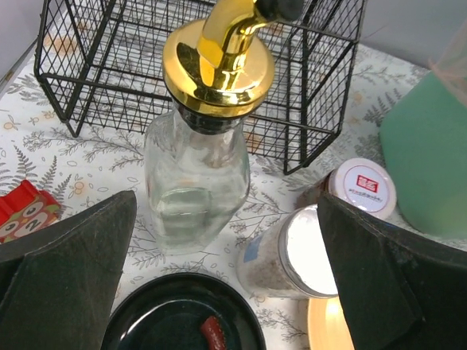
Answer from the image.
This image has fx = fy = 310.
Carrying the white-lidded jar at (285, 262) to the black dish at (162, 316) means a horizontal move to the left in the frame.
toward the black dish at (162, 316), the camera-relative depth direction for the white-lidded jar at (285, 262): farther
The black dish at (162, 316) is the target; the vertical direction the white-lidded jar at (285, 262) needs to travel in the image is down.
